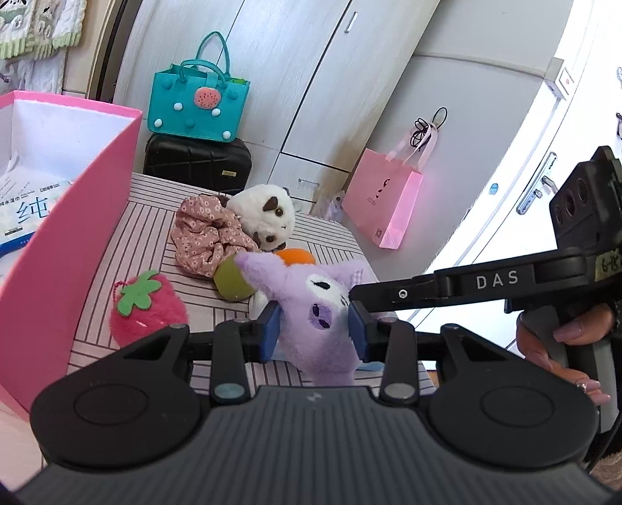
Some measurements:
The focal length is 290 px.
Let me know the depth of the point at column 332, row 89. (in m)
About 1.023 m.
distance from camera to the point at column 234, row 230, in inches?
About 11.6 in.
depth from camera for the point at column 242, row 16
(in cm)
About 75.1 cm.
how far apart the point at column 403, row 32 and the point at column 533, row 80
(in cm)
About 63.0 cm.
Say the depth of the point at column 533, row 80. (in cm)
About 50.6 cm.
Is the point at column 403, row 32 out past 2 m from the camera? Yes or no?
No.
